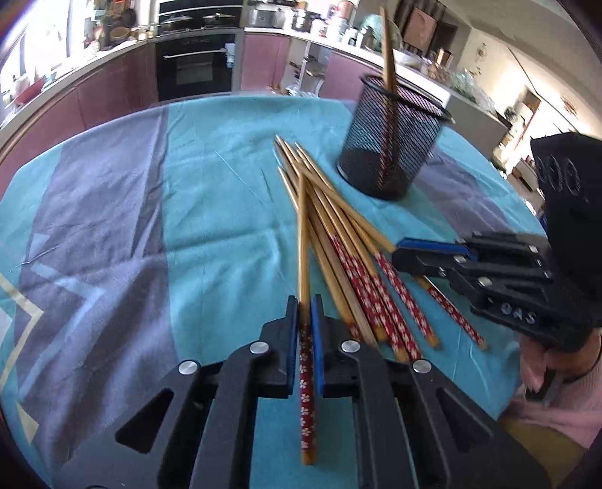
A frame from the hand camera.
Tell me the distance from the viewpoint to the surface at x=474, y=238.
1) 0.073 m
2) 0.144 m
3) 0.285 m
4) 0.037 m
2
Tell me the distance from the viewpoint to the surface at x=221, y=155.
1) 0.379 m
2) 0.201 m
2
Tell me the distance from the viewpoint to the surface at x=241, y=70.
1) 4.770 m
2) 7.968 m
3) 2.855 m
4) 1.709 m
4
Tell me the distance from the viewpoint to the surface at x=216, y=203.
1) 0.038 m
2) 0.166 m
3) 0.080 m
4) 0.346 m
2
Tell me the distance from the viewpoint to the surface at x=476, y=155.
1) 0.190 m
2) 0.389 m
2
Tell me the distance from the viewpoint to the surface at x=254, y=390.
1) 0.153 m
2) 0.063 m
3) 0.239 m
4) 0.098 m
2
